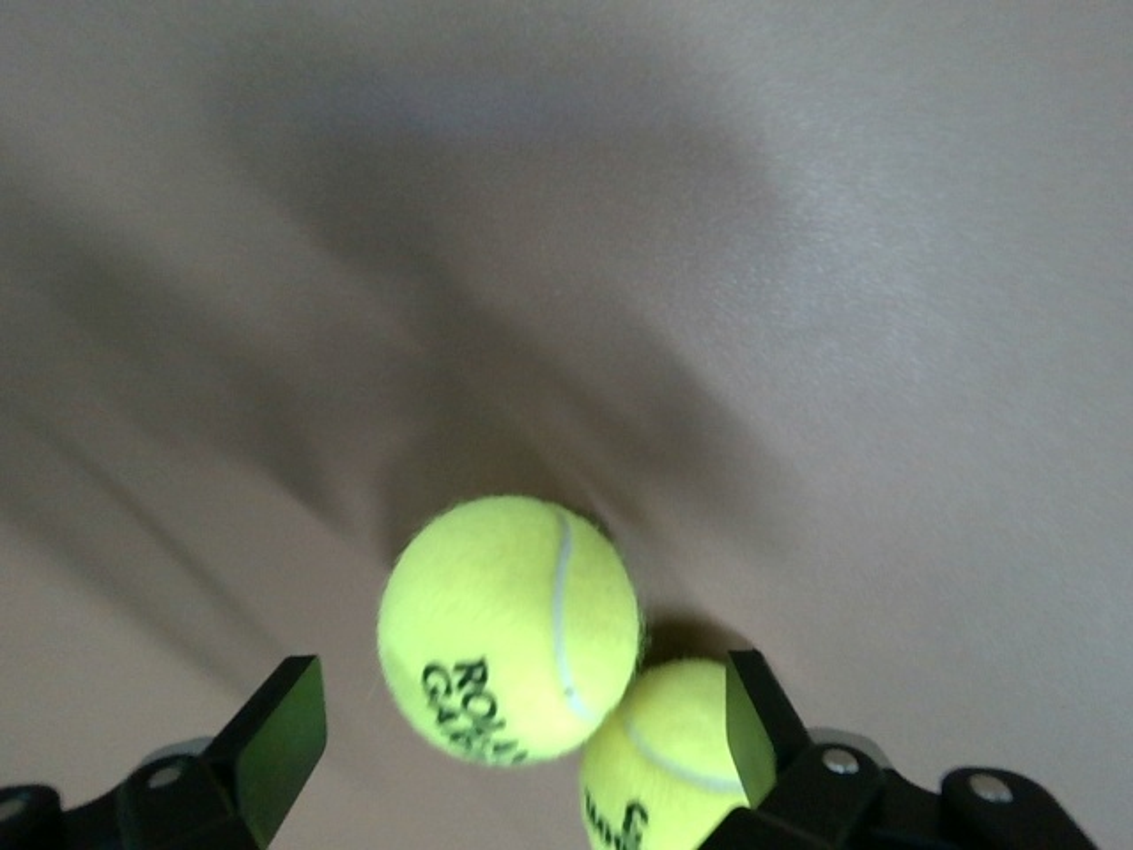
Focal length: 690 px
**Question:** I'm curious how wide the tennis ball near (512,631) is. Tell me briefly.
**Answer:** 2.4 inches

